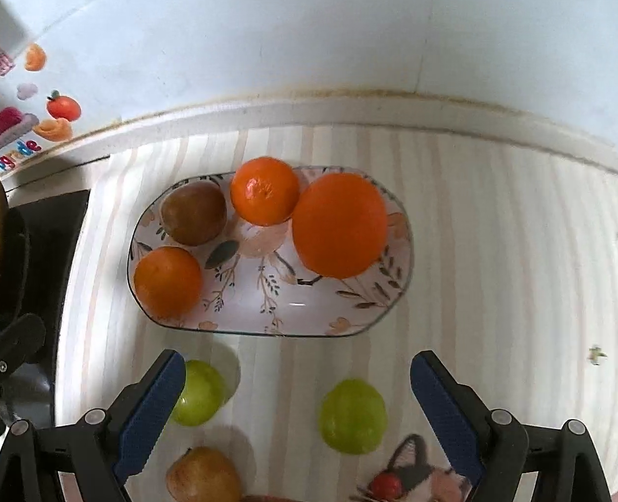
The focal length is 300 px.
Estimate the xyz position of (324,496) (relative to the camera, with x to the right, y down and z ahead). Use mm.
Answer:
(17, 221, 208)

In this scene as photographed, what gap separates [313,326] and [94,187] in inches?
14.58

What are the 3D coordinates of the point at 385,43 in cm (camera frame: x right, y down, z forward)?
(7.4, -19.9, 23.3)

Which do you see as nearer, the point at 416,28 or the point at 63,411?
the point at 416,28

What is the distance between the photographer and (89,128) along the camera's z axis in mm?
331

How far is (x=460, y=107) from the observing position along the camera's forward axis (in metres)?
0.284

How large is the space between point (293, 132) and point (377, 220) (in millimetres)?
180

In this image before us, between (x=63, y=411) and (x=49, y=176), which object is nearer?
(x=63, y=411)

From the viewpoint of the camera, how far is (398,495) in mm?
201

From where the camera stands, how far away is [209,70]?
27.1 centimetres

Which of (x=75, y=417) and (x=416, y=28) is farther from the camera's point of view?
(x=75, y=417)

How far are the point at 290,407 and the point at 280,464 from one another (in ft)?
0.191

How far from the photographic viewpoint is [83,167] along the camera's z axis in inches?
14.99

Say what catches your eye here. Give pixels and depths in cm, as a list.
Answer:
- yellow-brown fruit (203, 479): 17.7 cm
- floral oval plate (299, 315): 25.8 cm
- brownish fruit (194, 214): 24.6 cm

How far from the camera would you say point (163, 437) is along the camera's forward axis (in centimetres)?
23.8

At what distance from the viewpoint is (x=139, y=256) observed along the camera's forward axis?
283 millimetres

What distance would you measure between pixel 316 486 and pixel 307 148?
13.68 inches

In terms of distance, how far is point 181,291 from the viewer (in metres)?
0.238
